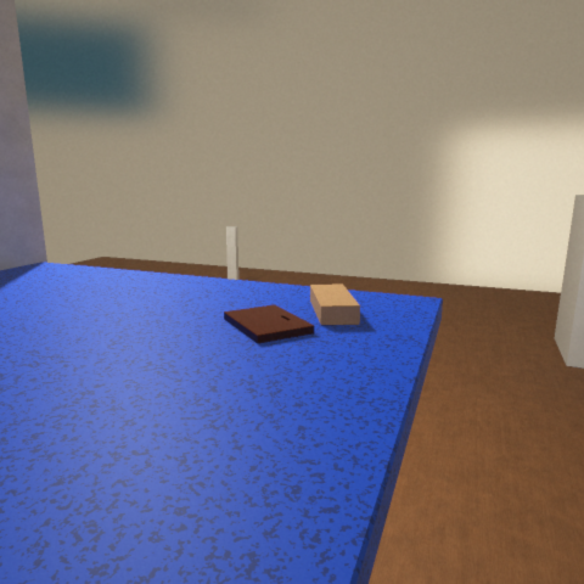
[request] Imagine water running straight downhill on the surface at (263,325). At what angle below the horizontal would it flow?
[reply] around 0°
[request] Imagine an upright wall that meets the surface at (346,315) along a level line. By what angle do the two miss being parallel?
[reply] around 0°
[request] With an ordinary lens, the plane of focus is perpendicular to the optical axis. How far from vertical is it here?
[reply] around 14°
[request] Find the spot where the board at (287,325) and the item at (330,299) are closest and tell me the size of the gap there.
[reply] around 2 cm
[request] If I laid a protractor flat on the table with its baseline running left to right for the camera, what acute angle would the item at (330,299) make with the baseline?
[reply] around 86°
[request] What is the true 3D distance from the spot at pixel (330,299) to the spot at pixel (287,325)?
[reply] around 7 cm
